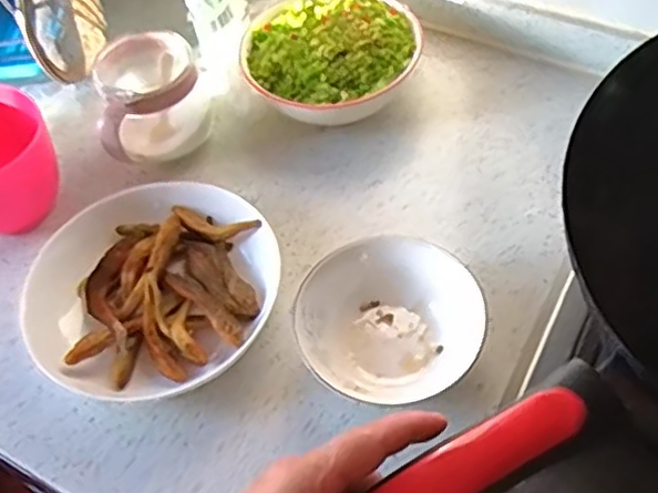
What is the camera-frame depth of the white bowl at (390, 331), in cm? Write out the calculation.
Edges: (291, 318), (488, 318)
Actual size across the line of sight ≈ 14.6 cm
Apparent size = 488 - 291 = 197 px
Focal length ≈ 730 px
Depth = focal length × actual size / apparent size = 730 × 14.6 / 197 = 54.1 cm
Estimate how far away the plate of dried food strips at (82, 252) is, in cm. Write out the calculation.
Edges: (21, 291), (278, 291)
Actual size across the line of sight ≈ 20.5 cm
Apparent size = 278 - 21 = 257 px
Depth = focal length × actual size / apparent size = 730 × 20.5 / 257 = 58.2 cm
